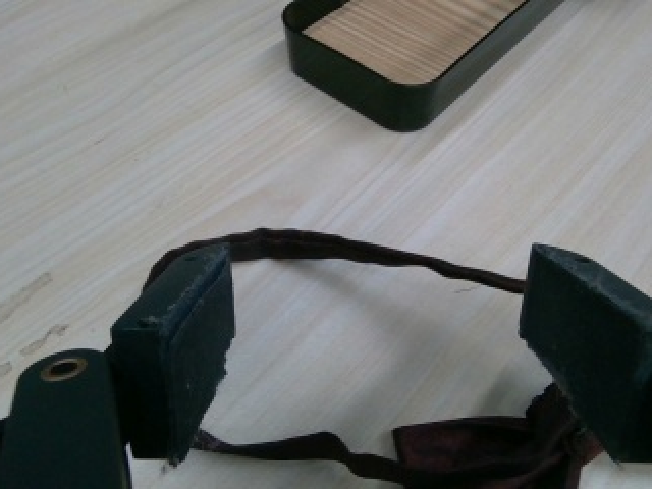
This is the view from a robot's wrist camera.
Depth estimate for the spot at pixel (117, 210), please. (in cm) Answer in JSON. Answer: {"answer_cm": 20.9}
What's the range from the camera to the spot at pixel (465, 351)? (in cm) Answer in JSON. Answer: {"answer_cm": 16.9}
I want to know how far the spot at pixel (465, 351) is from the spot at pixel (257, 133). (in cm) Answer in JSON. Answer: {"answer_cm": 14.8}
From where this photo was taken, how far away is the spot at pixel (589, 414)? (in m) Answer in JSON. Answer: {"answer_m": 0.078}
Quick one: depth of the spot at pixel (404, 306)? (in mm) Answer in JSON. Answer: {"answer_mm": 180}
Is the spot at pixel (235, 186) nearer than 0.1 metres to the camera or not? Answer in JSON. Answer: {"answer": false}
